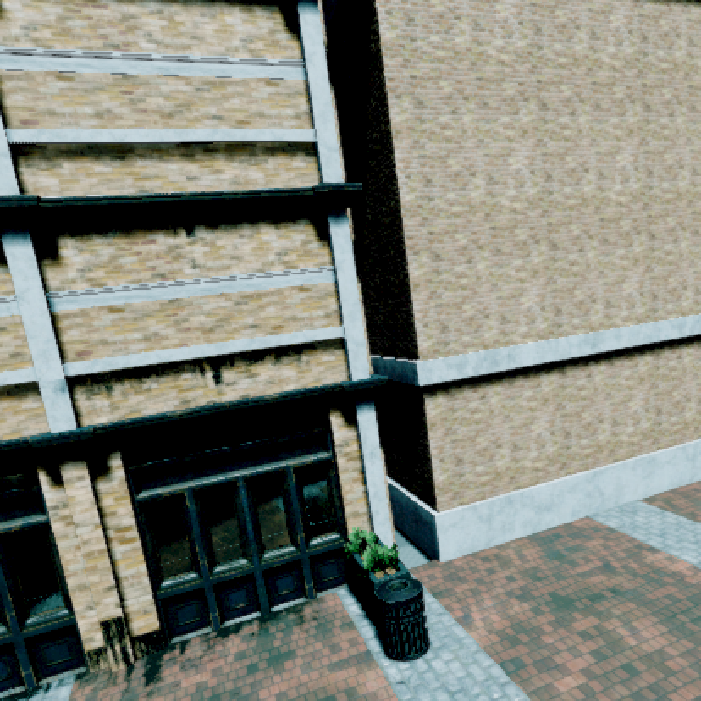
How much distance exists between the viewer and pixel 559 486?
9.60 meters

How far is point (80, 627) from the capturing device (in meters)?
7.54

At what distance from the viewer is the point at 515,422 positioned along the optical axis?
370 inches

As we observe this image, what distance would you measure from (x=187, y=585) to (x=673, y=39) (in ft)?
41.5

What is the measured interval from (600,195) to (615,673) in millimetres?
7870

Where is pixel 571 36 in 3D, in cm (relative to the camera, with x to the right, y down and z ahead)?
(382, -529, 947)

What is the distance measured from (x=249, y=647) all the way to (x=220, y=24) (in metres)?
8.49

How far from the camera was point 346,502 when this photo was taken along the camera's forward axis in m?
8.53

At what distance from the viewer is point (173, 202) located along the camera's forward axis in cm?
761

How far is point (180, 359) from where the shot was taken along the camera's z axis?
25.4ft

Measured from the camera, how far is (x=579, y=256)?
9671 mm

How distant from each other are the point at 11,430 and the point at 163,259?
9.48 ft

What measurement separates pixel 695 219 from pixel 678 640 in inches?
321

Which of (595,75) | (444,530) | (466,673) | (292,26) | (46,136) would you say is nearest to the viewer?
(466,673)

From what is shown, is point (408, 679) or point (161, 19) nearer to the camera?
point (408, 679)

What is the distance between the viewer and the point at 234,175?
7991 mm

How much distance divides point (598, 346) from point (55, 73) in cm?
908

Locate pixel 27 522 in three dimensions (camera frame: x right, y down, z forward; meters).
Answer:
(-4.21, 2.32, 7.49)

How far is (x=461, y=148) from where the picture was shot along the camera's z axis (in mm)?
8960

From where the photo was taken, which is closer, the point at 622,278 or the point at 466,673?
the point at 466,673

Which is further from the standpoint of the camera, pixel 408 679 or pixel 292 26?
pixel 292 26

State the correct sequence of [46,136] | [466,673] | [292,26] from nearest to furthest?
[466,673] → [46,136] → [292,26]

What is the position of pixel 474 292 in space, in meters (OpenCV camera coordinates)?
(2.14, -0.95, 9.11)
